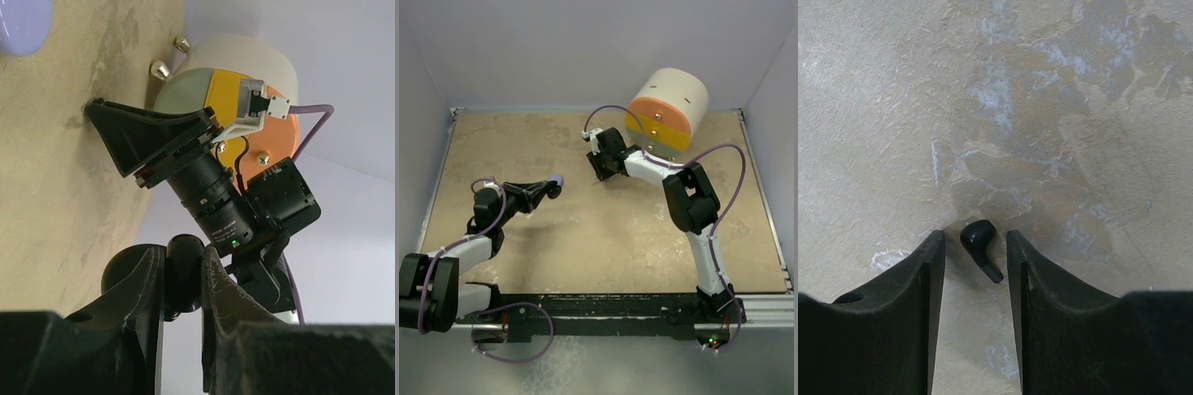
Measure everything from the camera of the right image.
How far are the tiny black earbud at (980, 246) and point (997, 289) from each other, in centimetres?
2.7 centimetres
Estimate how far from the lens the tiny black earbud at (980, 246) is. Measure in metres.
0.149 metres
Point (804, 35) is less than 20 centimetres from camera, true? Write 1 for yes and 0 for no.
1
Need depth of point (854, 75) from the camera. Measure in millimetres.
134 millimetres
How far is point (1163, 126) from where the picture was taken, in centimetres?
14.8 centimetres
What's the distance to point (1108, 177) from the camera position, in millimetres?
151 millimetres
